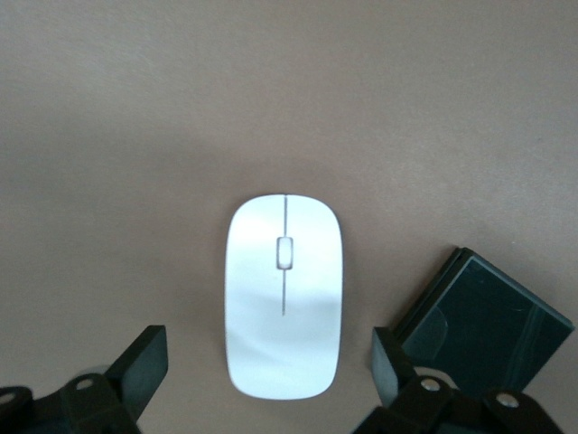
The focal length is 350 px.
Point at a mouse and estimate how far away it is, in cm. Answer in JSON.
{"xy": [284, 258], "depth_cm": 15.9}
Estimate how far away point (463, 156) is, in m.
0.178
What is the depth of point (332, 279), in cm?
16.0
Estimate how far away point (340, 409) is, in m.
0.194
